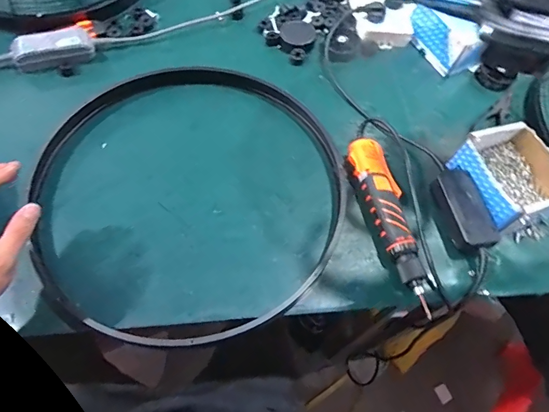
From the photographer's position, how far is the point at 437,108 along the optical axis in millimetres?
700

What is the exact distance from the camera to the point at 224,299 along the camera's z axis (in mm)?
525

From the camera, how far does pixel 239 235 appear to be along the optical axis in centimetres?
56.0

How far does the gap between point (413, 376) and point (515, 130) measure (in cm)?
85.0

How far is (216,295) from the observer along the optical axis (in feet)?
1.728

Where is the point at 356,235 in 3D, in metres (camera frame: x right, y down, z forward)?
(0.118, 0.043, 0.577)

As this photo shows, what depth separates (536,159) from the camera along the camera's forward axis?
1.934ft

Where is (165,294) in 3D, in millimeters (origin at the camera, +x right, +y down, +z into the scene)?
(-140, 114, 519)

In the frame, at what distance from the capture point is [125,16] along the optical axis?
2.461ft

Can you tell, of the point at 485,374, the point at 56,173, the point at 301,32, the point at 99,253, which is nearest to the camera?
the point at 99,253

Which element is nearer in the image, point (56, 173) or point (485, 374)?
point (56, 173)

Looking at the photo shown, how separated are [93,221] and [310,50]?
468mm

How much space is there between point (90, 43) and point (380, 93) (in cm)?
50.7

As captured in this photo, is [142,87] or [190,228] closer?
[190,228]

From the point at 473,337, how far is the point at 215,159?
1.002m

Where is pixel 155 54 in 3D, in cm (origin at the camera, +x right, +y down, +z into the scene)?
(-21.1, -26.8, 71.4)

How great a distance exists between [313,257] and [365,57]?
1.316 feet

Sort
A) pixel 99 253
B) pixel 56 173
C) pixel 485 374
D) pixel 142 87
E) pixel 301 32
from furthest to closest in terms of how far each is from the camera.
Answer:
pixel 485 374
pixel 301 32
pixel 142 87
pixel 56 173
pixel 99 253

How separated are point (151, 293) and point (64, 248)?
131 mm

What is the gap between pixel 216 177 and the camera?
0.614 metres

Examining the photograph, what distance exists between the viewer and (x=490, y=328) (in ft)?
3.980

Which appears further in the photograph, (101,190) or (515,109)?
(515,109)

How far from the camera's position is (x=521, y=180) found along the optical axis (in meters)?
0.607
